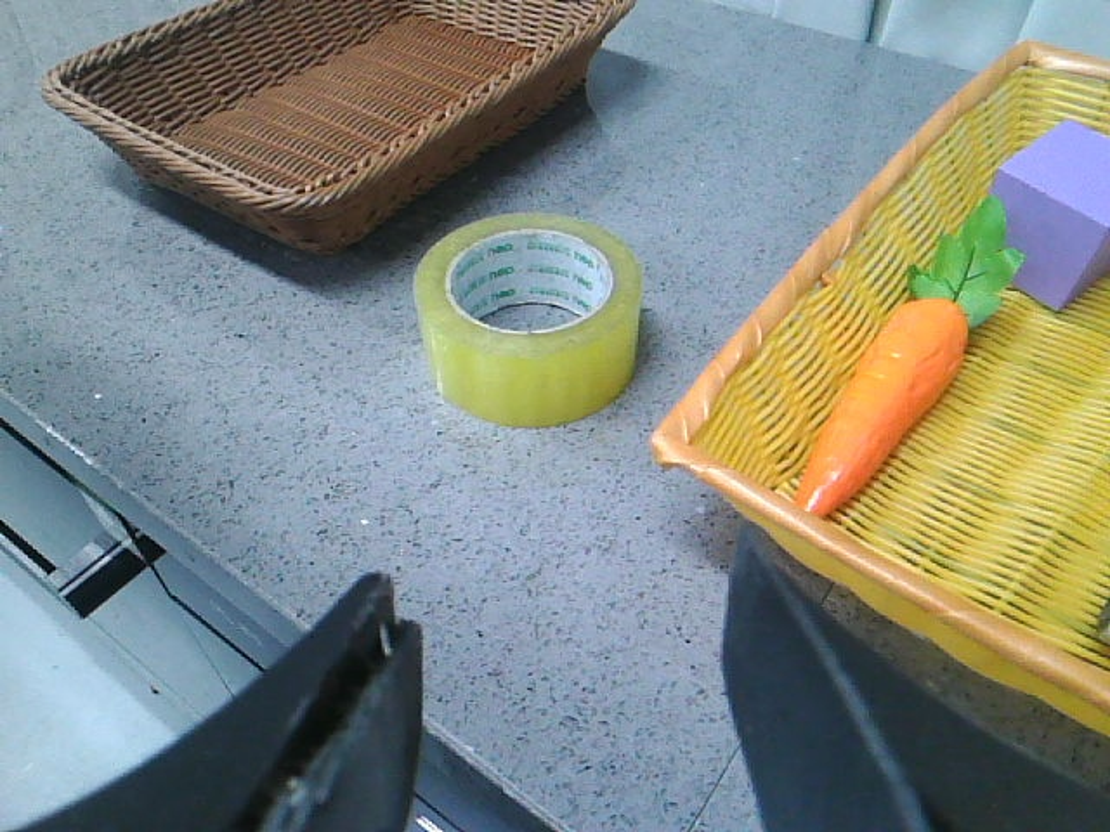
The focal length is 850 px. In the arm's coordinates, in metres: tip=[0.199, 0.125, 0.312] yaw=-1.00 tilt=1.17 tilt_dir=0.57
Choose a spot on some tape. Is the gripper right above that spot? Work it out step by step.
Tape: pixel (541, 377)
Going straight down, the gripper lands: below the picture
Error right in the picture ≈ -0.009 m
Error up in the picture ≈ 0.226 m
Picture right, in the arm's axes = (cos(yaw), sin(yaw)) = (cos(-1.00), sin(-1.00)) = (0.540, -0.841)
Picture up, in the arm's axes = (-sin(yaw), cos(yaw)) = (0.841, 0.540)
Move = error right × picture right + error up × picture up = -0.009 × (0.540, -0.841) + 0.226 × (0.841, 0.540) = (0.185, 0.130) m
Goal = tip + move = (0.199, 0.125) + (0.185, 0.130) = (0.384, 0.255) m
Length of the move = √(0.185² + 0.130²) = 0.226 m
Lined up (within 0.02 m)? 0.226 ≥ 0.02, so no
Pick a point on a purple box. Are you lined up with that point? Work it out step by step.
Purple box: pixel (1050, 186)
Going straight down, the gripper lands: below the picture
Error right in the picture ≈ 0.237 m
Error up in the picture ≈ 0.306 m
Picture right, in the arm's axes = (cos(yaw), sin(yaw)) = (cos(-1.00), sin(-1.00)) = (0.540, -0.841)
Picture up, in the arm's axes = (-sin(yaw), cos(yaw)) = (0.841, 0.540)
Move = error right × picture right + error up × picture up = 0.237 × (0.540, -0.841) + 0.306 × (0.841, 0.540) = (0.385, -0.034) m
Goal = tip + move = (0.199, 0.125) + (0.385, -0.034) = (0.584, 0.091) m
Length of the move = √(0.385² + (-0.034)²) = 0.386 m
Lined up (within 0.02 m)? 0.386 ≥ 0.02, so no
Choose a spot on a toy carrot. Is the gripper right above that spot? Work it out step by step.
Toy carrot: pixel (911, 363)
Going straight down, the gripper lands: below the picture
Error right in the picture ≈ 0.154 m
Error up in the picture ≈ 0.222 m
Picture right, in the arm's axes = (cos(yaw), sin(yaw)) = (cos(-1.00), sin(-1.00)) = (0.540, -0.841)
Picture up, in the arm's axes = (-sin(yaw), cos(yaw)) = (0.841, 0.540)
Move = error right × picture right + error up × picture up = 0.154 × (0.540, -0.841) + 0.222 × (0.841, 0.540) = (0.270, -0.010) m
Goal = tip + move = (0.199, 0.125) + (0.270, -0.010) = (0.469, 0.115) m
Length of the move = √(0.270² + (-0.010)²) = 0.270 m
Lined up (within 0.02 m)? 0.270 ≥ 0.02, so no
